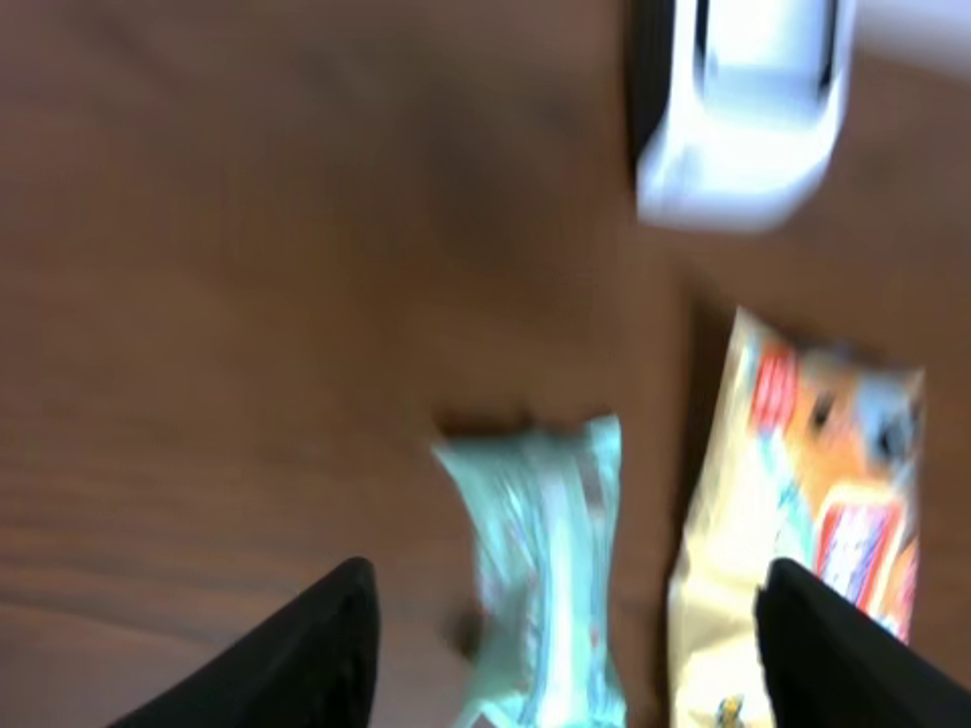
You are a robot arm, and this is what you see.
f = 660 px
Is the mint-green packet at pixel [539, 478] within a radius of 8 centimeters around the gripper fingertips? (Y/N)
N
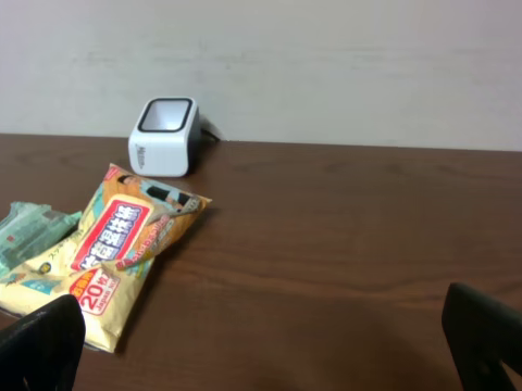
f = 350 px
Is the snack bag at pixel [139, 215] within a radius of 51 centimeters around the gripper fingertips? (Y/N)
Y
